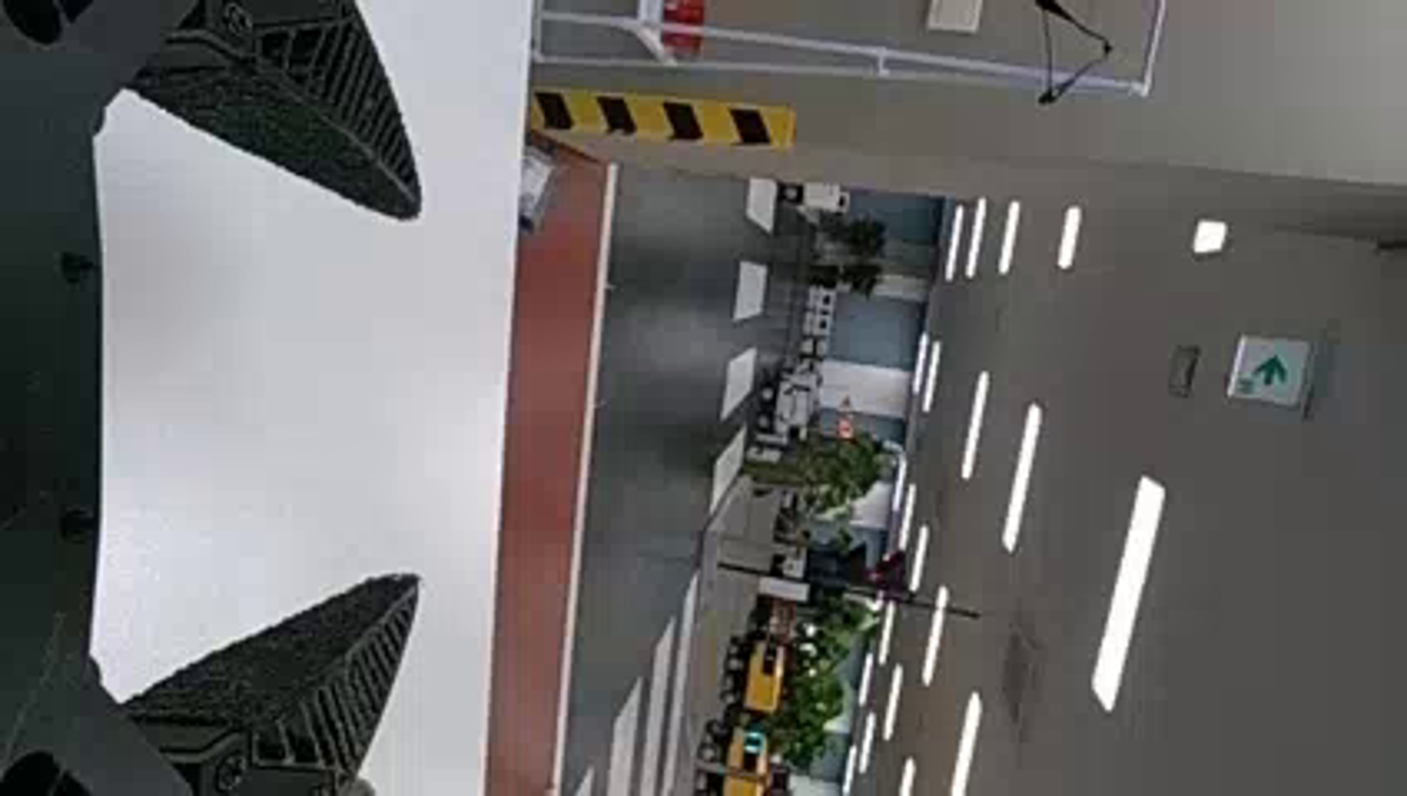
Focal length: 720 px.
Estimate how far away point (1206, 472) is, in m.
3.190
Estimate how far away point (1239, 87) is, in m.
1.658
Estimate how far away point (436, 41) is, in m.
0.339
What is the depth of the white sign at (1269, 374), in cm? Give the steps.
Physical size ≈ 21.1 cm
Opposite edges: (1264, 400), (1276, 341)
Apparent size = √((1276 - 1264)² + (400 - 341)²) = 60 px
Depth = focal length × physical size / apparent size = 720 × 21.1 / 60 = 253.2 cm
